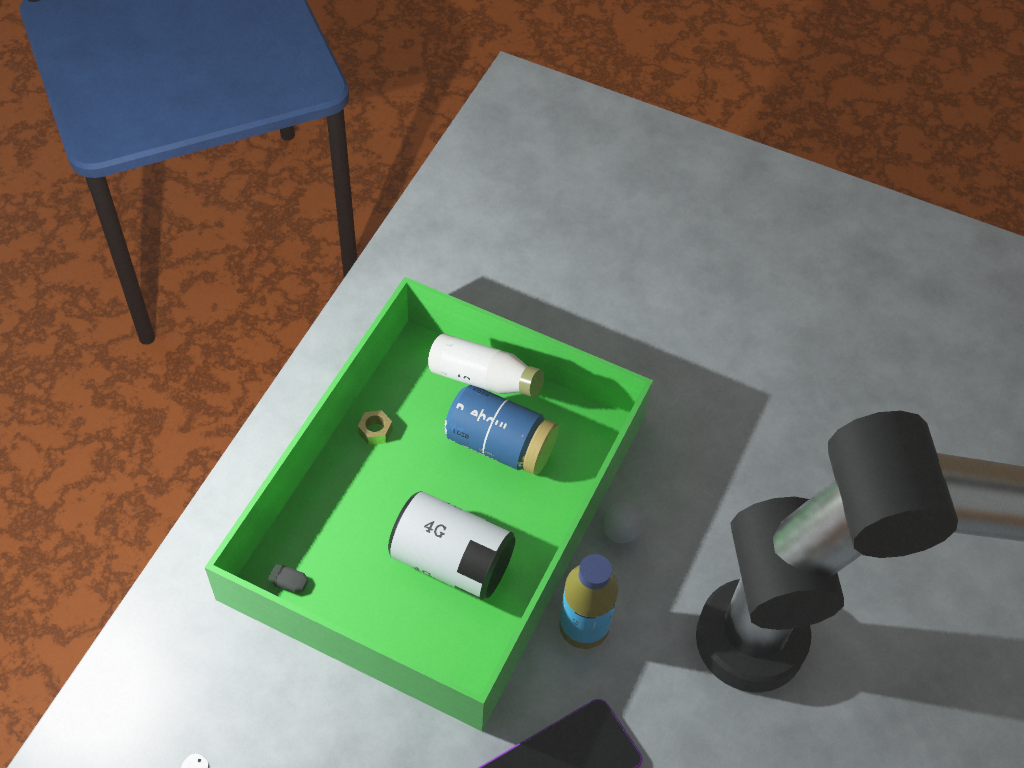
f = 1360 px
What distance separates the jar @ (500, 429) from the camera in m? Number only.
1.41
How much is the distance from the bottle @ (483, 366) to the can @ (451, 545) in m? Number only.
0.20
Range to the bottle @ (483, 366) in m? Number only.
1.42
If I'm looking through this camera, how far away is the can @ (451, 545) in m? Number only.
1.33
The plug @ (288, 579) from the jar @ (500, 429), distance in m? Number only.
0.26
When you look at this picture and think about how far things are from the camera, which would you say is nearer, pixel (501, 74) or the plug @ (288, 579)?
plug @ (288, 579)
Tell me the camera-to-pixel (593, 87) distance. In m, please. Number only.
1.79
